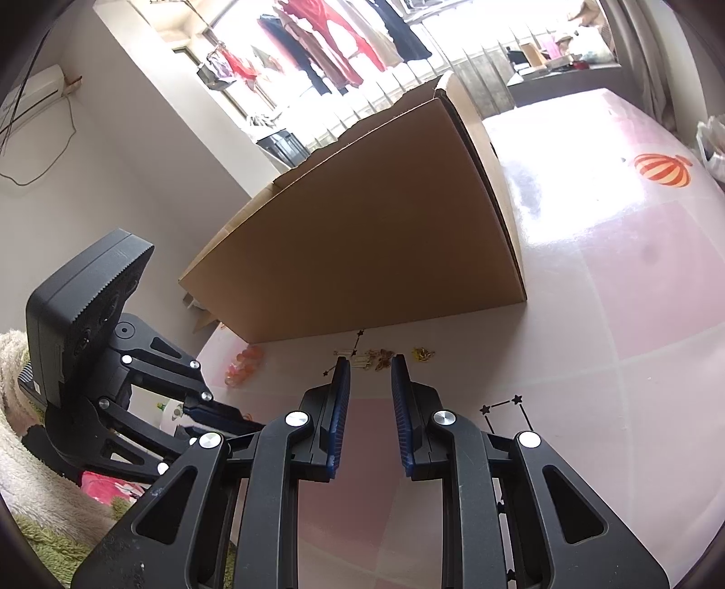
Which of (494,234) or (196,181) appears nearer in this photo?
(494,234)

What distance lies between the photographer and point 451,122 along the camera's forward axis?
0.263ft

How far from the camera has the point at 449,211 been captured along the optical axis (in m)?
0.109

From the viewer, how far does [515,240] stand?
0.140m

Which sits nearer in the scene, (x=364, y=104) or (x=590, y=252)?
(x=590, y=252)

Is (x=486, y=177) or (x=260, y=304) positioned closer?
(x=486, y=177)

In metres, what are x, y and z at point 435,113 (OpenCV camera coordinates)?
(0.022, -0.064, 0.079)

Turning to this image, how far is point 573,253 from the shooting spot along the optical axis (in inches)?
5.26

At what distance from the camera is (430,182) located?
0.101 m

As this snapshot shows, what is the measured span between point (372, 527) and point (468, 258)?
13.6 centimetres

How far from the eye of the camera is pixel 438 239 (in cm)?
12.2

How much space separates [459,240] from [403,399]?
0.073 m

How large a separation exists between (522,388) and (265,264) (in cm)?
16.3

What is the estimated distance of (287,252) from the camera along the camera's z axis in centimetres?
15.7

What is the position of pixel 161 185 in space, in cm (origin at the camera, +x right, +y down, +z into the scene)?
(-102.3, -55.3, 100.4)

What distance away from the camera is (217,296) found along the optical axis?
235mm

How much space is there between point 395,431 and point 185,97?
1427 millimetres

